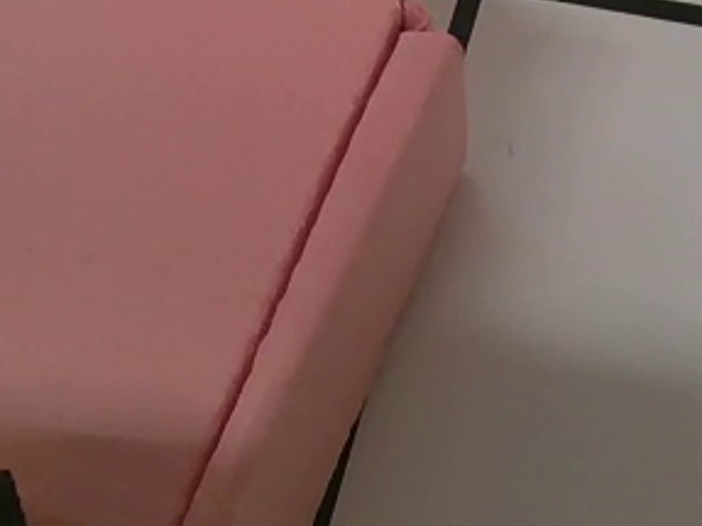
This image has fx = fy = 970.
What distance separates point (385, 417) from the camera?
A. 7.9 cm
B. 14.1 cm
B
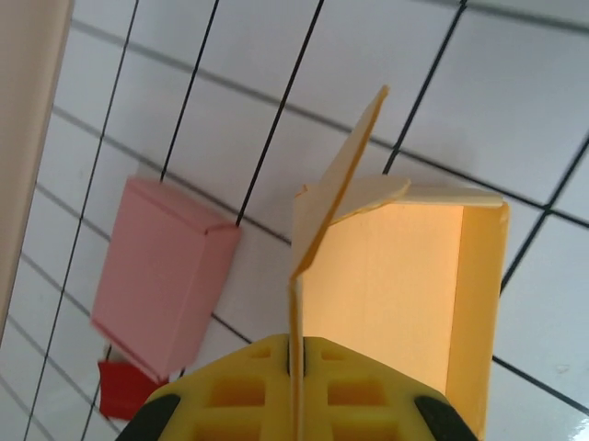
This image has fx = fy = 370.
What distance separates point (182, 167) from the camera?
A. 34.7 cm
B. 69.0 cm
A
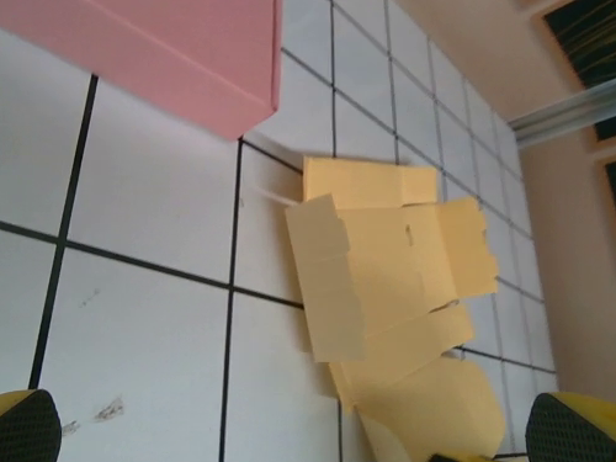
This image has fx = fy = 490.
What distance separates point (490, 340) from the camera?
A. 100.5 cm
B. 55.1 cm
B
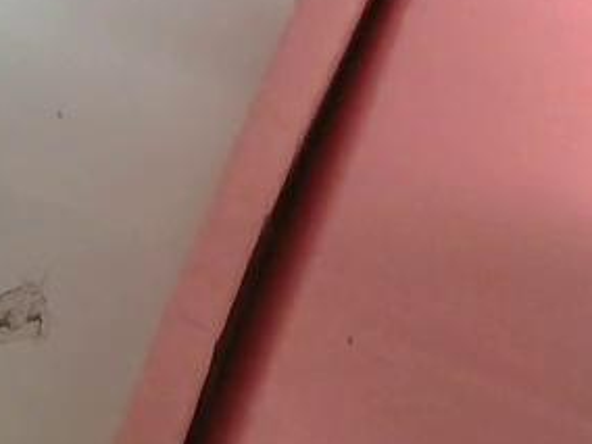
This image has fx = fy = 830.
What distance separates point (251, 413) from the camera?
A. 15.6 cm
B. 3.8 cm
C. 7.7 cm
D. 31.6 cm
C
